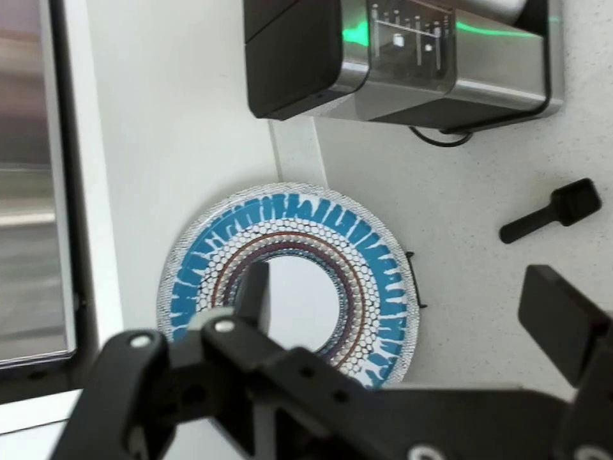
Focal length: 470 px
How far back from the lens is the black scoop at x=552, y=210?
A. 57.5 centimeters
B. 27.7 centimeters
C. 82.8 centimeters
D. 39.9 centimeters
A
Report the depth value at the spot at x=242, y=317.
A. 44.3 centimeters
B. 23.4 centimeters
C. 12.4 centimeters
C
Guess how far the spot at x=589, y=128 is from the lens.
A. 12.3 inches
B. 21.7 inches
B
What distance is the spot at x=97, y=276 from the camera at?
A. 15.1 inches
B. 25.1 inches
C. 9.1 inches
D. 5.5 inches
A
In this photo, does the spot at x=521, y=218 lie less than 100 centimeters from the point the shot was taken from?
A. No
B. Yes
B
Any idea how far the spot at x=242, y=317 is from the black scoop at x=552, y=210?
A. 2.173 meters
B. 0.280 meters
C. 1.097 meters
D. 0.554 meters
D
